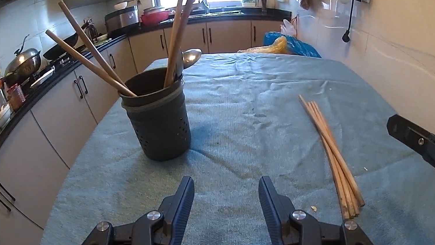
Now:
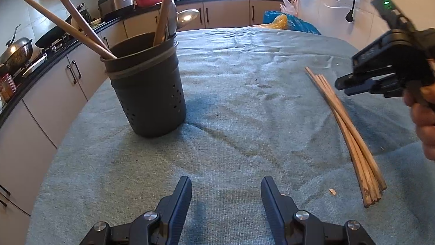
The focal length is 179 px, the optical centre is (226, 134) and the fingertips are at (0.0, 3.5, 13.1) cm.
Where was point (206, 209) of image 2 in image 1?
[207, 221]
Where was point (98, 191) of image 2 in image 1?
[115, 205]
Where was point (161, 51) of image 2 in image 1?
[171, 91]
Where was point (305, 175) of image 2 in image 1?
[290, 194]
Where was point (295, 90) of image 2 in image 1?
[287, 118]
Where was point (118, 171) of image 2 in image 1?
[132, 188]
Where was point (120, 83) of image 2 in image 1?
[136, 116]
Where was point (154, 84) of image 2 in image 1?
[165, 118]
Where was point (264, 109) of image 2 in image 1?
[258, 138]
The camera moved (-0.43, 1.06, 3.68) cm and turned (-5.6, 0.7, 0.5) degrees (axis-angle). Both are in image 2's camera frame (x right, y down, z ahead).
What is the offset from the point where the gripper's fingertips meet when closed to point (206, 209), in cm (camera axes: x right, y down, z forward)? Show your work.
Match in image 1: (207, 221)
Lens distortion: small
Corrected for the turn = (207, 221) rotated by (5.6, -0.7, -0.5) degrees = (206, 201)
Parallax in y = 201 - 209 = -8 px, too small to triangulate
Estimated depth: about 13.7 cm
Right of the camera: about -1.7 cm
Down from the camera: about 6.1 cm
Offset = (right, down, depth) - fingertips = (-1.7, 6.1, 13.7) - (0.0, 3.5, 13.1) = (-1.7, 2.6, 0.6) cm
Between the fingers? no
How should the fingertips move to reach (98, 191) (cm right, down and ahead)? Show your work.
Match in image 1: (115, 205)
Lens distortion: too large to triangulate
Estimated depth: about 14.2 cm
Right of the camera: about -13.3 cm
Down from the camera: about 5.9 cm
Offset = (right, down, depth) - fingertips = (-13.3, 5.9, 14.2) - (0.0, 3.5, 13.1) = (-13.3, 2.4, 1.1) cm
Between the fingers? no
